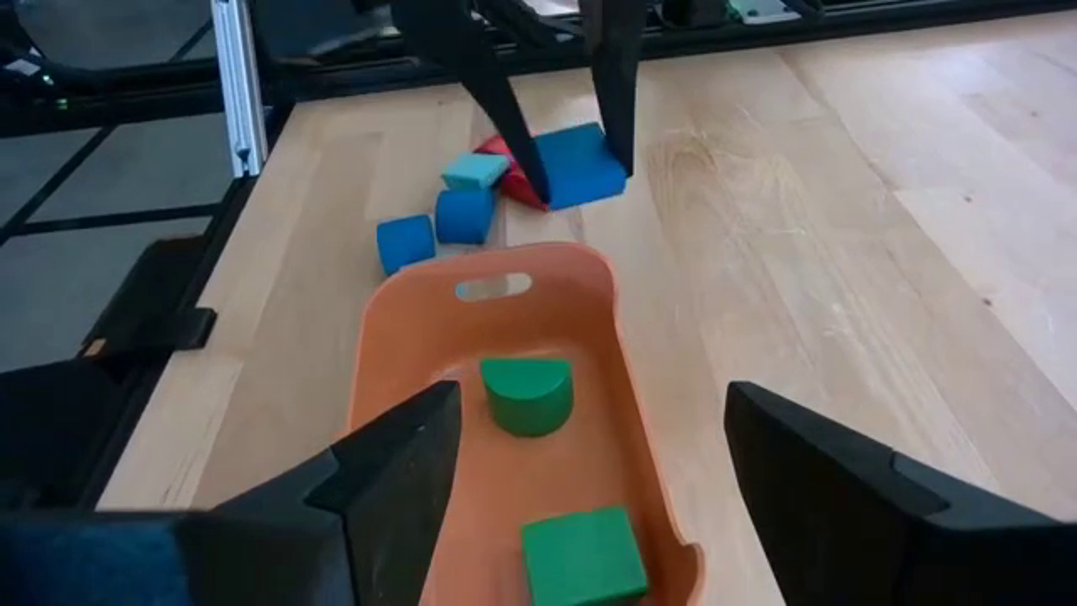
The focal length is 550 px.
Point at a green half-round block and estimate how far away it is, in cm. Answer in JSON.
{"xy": [529, 381], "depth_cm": 22.4}
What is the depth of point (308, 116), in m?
0.45
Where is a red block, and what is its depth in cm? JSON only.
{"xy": [514, 192], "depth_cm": 35.0}
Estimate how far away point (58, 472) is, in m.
0.25
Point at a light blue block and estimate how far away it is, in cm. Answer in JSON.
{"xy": [477, 169], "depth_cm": 34.7}
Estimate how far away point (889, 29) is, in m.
0.46
